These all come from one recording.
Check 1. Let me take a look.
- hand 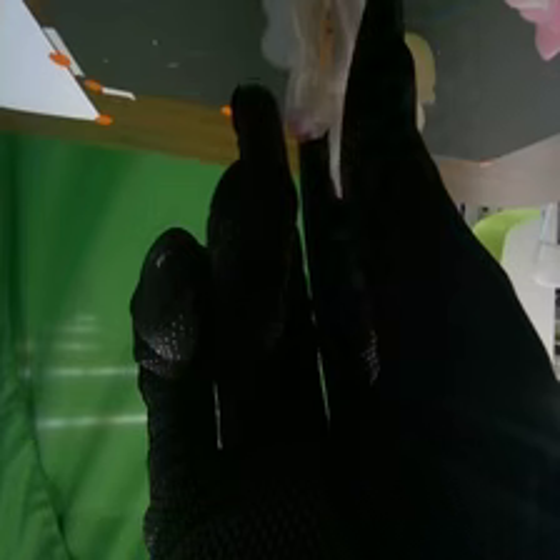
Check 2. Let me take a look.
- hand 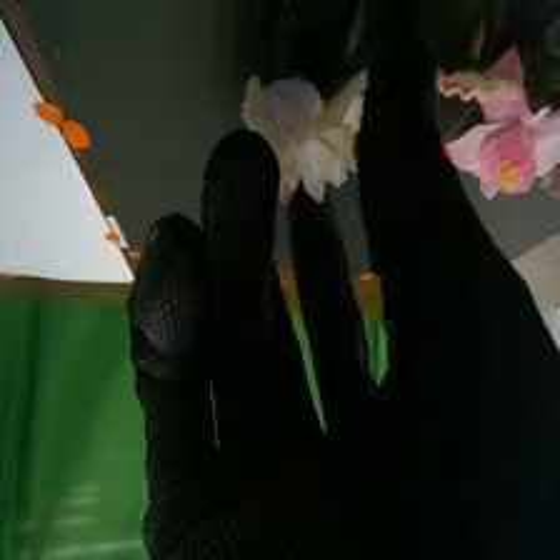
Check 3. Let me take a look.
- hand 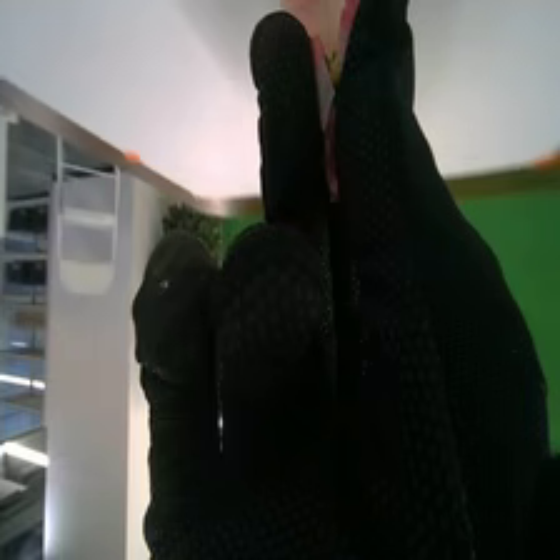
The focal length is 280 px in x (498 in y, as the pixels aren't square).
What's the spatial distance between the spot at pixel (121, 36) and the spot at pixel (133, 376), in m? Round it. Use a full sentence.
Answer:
The vector from the spot at pixel (121, 36) to the spot at pixel (133, 376) has a length of 2.93 metres.
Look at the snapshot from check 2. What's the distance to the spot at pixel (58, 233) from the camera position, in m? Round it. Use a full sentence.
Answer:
By my estimate, the spot at pixel (58, 233) is 0.25 metres from the camera.
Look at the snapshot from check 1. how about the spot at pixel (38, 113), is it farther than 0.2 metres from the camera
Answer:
Yes.
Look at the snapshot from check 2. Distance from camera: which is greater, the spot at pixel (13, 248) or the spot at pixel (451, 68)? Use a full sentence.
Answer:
Looking at the spot at pixel (13, 248) and the spot at pixel (451, 68), the one further back is the spot at pixel (13, 248).
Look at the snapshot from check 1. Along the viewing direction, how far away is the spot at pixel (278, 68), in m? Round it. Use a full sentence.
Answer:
The distance from the camera to the spot at pixel (278, 68) comes out to 0.21 metres.
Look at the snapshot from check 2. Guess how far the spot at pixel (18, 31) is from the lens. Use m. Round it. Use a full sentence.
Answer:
The distance between the lens and the spot at pixel (18, 31) is 0.13 metres.
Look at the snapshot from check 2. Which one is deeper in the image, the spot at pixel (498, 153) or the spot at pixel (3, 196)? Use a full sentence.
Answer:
Ranking the spot at pixel (3, 196) and the spot at pixel (498, 153) by depth, the farther comes out as the spot at pixel (3, 196).
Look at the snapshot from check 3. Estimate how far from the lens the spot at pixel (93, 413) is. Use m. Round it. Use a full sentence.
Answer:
Along the camera's viewing axis, the spot at pixel (93, 413) is 2.65 metres out.
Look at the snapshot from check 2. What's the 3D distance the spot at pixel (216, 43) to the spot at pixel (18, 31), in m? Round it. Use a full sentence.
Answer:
Going straight from the spot at pixel (216, 43) to the spot at pixel (18, 31) covers 0.09 metres.
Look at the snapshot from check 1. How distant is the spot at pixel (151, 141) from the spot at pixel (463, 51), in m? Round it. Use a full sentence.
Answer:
Between the spot at pixel (463, 51) and the spot at pixel (151, 141), the distance is 0.31 metres.
